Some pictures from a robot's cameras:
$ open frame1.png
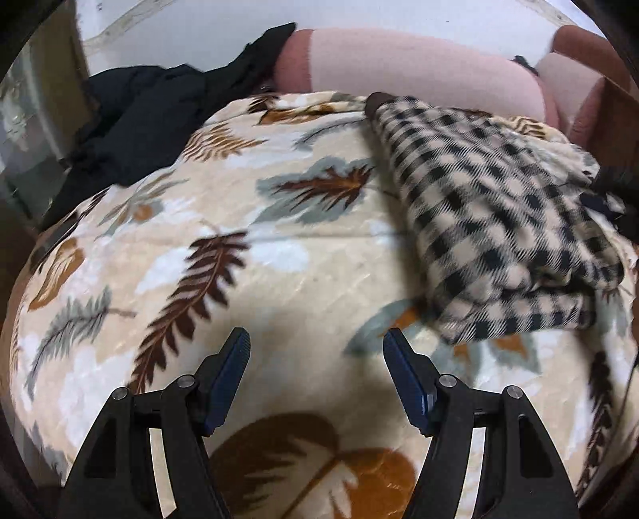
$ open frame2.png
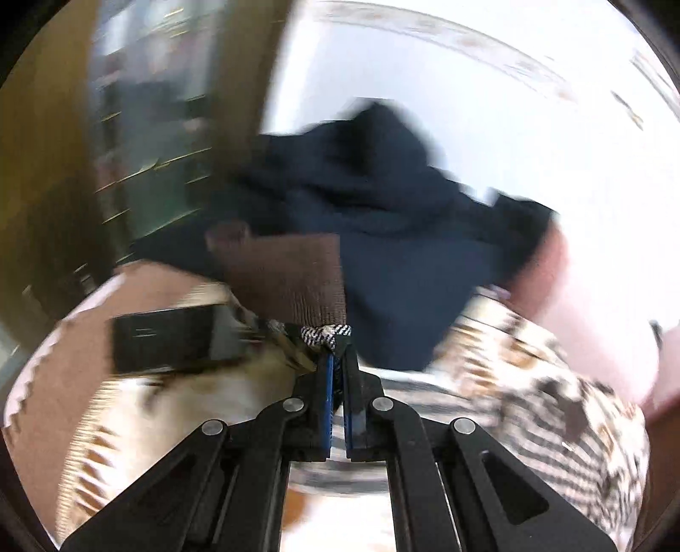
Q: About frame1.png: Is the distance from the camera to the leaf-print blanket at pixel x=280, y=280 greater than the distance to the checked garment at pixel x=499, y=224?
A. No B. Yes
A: B
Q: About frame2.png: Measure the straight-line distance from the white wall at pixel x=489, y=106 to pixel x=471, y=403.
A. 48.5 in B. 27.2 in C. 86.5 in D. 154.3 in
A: B
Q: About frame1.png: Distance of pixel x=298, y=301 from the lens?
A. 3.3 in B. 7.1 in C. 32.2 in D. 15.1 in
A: B
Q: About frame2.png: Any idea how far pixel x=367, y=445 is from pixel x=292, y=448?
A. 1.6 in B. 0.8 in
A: B
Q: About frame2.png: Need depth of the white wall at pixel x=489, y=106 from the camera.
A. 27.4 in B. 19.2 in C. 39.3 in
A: B
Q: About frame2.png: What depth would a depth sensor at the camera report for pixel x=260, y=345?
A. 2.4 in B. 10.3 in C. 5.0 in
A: B
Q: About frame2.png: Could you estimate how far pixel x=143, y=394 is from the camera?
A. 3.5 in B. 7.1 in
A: B
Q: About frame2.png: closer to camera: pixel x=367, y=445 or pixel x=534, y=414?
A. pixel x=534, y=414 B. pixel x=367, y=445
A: B
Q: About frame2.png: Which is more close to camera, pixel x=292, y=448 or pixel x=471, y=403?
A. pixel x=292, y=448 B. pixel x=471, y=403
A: A
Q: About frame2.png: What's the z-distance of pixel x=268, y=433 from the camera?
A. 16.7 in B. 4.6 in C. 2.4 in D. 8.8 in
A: C
